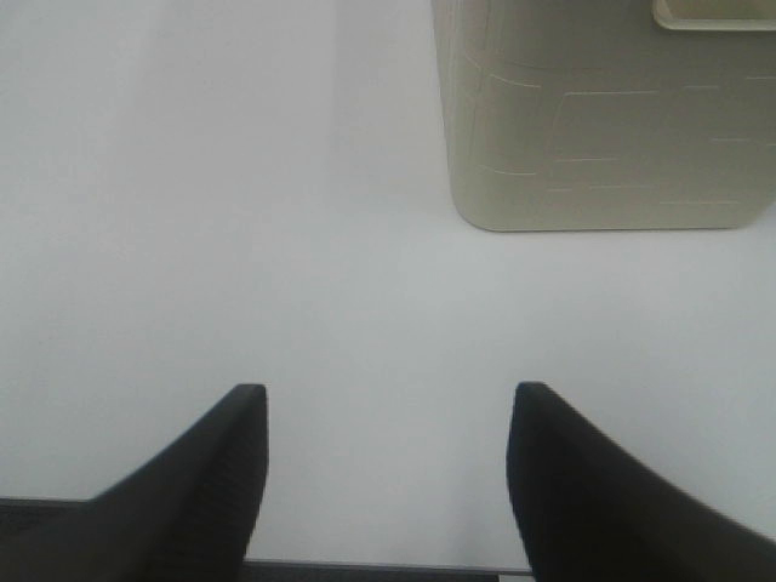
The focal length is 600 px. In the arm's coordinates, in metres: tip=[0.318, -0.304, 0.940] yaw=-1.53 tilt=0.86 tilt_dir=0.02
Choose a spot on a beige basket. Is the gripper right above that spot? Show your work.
Beige basket: at (606, 121)
Where the gripper would land: (365, 530)
Error right in the image ≈ 0.120 m
Error up in the image ≈ 0.185 m
Image right, in the arm's axes = (cos(yaw), sin(yaw)) = (cos(-1.53), sin(-1.53)) = (0.041, -0.999)
Image up, in the arm's axes = (-sin(yaw), cos(yaw)) = (0.999, 0.041)
Move = error right · image right + error up · image up = 0.120 · (0.041, -0.999) + 0.185 · (0.999, 0.041) = (0.190, -0.112) m
Target = tip + move = (0.318, -0.304) + (0.190, -0.112) = (0.508, -0.416) m
Distance to move = √(0.190² + (-0.112)²) = 0.221 m
Lined up (within 0.02 m)? 0.221 ≥ 0.02, so no
